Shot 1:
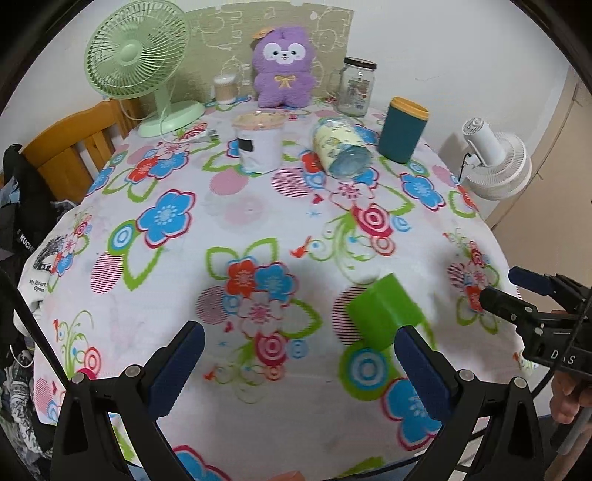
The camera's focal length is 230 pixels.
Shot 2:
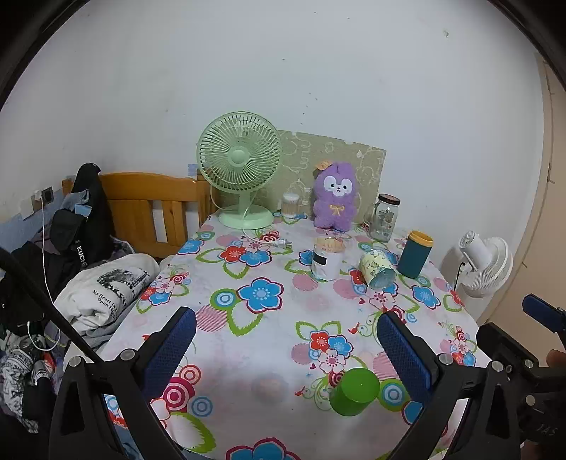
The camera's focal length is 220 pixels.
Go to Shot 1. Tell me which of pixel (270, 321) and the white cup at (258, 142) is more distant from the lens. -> The white cup at (258, 142) is deeper.
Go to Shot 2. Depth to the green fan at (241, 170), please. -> Depth: 50.0 centimeters.
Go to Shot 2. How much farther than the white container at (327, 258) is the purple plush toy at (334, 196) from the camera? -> It's 21.3 centimeters deeper.
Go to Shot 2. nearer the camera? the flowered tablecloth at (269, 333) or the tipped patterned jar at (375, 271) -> Going with the flowered tablecloth.
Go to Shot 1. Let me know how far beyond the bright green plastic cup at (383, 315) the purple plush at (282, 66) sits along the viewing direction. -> That's about 20.1 centimeters.
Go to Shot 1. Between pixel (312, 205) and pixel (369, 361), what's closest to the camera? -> Should be pixel (369, 361).
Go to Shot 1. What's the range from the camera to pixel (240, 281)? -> Depth: 20.9 centimeters.
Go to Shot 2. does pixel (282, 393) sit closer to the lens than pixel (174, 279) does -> Yes
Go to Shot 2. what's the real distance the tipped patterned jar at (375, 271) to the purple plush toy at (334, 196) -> Roughly 30.6 centimeters.
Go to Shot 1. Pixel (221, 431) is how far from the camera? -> Its depth is about 13.5 centimeters.
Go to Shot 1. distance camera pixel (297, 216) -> Pixel (297, 216) sits about 25.5 centimeters away.
